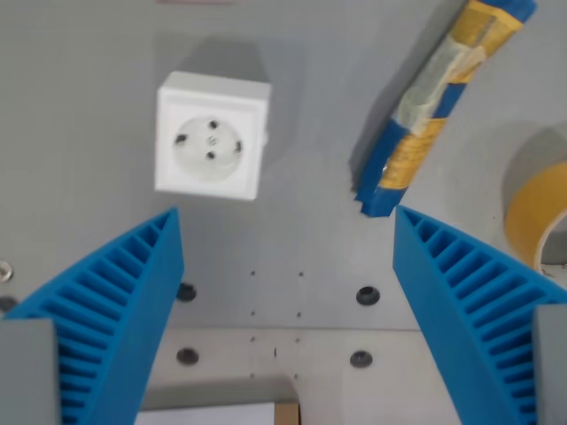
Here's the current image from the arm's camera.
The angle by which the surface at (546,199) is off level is 88 degrees.
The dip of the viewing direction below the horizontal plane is 66 degrees.
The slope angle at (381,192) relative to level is 22 degrees.
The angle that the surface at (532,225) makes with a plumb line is 0 degrees.
